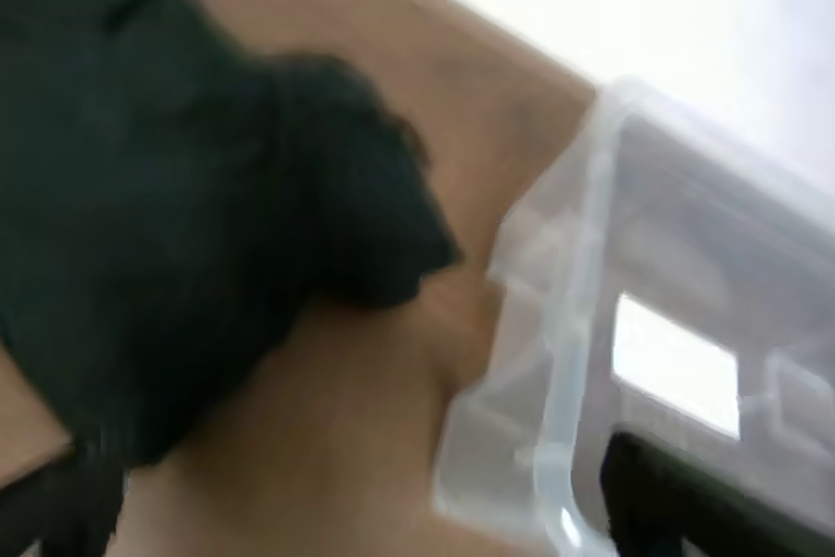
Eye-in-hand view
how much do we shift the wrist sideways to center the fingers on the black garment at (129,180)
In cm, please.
11.1cm to the left
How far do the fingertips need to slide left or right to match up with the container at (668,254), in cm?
24.8cm to the right
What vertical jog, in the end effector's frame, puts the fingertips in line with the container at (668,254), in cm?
8.1cm down
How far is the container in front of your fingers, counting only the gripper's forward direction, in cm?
About 28.7cm
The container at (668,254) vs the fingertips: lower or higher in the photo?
Higher
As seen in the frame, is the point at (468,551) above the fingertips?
No
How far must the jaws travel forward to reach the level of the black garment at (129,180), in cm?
About 17.8cm
